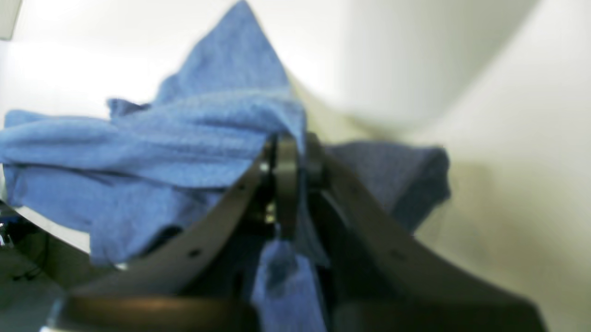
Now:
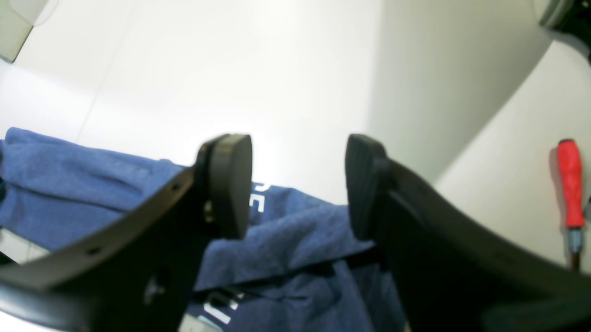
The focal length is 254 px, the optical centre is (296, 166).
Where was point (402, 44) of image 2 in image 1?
out of view
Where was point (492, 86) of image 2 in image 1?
out of view
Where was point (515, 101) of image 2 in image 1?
out of view
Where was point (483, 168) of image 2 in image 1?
[542, 65]
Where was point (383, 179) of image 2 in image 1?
on the gripper
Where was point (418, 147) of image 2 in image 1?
[422, 45]
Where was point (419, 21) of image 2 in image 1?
out of view
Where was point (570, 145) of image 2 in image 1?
out of view
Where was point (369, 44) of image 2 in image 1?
out of view
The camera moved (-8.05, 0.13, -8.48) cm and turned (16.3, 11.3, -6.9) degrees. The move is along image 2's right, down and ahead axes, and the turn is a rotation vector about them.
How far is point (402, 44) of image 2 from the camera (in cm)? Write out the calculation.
In image 1: out of view, so can't triangulate
Estimated depth ≈ 30.8 cm
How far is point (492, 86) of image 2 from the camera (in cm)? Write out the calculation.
In image 1: out of view, so can't triangulate
Estimated depth ≈ 27.4 cm
